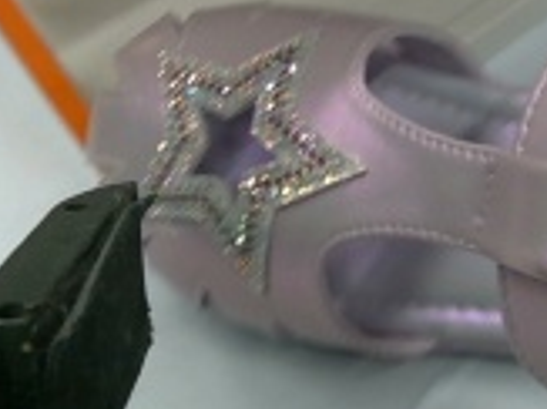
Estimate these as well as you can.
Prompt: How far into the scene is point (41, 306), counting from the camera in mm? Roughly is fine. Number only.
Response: 73

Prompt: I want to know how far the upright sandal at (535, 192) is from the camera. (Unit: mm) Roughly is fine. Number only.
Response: 88

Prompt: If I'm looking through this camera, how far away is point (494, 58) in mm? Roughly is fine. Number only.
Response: 206

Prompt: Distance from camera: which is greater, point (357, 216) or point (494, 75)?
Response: point (494, 75)

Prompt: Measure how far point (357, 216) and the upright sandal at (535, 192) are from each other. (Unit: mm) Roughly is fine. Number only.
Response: 24

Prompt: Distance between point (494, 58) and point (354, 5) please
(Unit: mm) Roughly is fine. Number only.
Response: 46

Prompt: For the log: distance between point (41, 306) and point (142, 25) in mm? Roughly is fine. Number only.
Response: 180

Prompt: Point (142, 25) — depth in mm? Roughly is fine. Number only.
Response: 238

